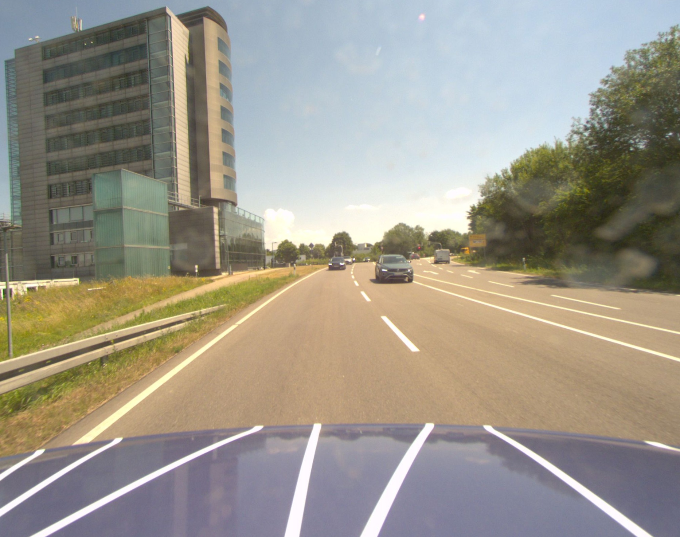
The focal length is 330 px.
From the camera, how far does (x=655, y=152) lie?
18184mm

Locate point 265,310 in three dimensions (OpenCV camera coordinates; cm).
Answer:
(-246, 135, 1057)

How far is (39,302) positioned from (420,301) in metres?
27.5

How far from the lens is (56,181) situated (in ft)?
152

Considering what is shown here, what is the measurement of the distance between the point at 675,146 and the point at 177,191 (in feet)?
154

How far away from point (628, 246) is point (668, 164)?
649 centimetres

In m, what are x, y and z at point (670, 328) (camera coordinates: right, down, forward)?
(6.93, 1.25, 7.58)

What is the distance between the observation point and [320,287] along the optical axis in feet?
58.4

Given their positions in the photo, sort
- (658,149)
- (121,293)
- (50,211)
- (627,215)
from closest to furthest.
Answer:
(658,149) < (627,215) < (121,293) < (50,211)

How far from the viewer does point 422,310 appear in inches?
403

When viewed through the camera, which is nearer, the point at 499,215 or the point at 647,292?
the point at 647,292

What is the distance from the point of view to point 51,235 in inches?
1845

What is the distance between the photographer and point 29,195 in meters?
47.2

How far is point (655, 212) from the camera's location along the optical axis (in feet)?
67.2

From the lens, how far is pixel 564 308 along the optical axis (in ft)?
33.4

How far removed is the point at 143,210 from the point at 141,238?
2.74 metres

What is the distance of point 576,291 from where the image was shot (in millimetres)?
14419

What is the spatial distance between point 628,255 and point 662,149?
9.27m

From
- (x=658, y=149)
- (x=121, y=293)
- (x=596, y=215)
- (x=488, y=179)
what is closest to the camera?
(x=658, y=149)

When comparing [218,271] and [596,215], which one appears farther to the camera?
[218,271]

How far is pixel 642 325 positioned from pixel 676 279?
12506 millimetres

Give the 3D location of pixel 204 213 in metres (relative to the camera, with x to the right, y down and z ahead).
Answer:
(-17.24, -6.87, 40.39)

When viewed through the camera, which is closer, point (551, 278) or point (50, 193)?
point (551, 278)
